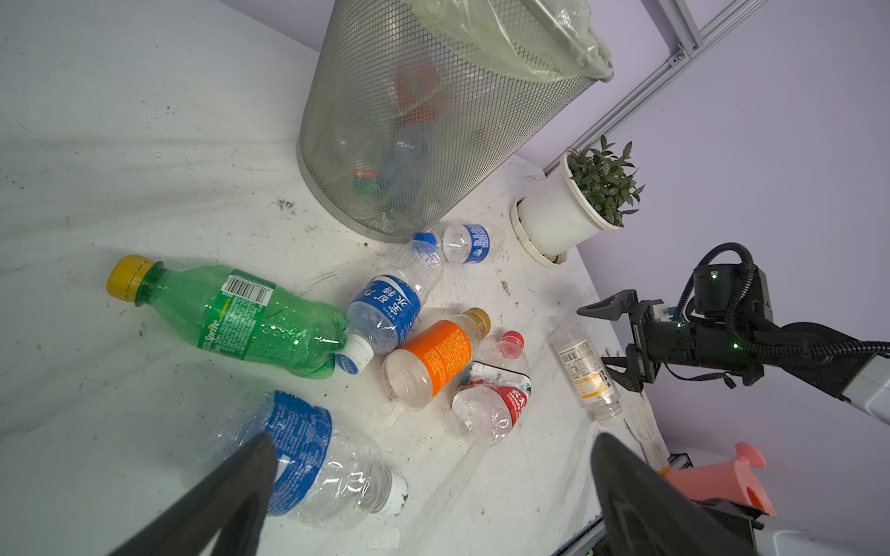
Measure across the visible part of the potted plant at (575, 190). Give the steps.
True size ≈ 14.3 cm
Edges: (560, 158), (596, 232)
Size in pixels = √((596 - 560)² + (232 - 158)²) = 82 px
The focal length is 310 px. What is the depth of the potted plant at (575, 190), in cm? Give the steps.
Depth = focal length · true size / size in pixels = 310 · 14.3 / 82 = 54.1 cm
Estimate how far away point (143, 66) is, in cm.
32.7
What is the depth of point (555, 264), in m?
0.654
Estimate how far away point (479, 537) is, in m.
0.318
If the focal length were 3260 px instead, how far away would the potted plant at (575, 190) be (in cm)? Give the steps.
Depth = focal length · true size / size in pixels = 3260 · 14.3 / 82 = 568.5 cm
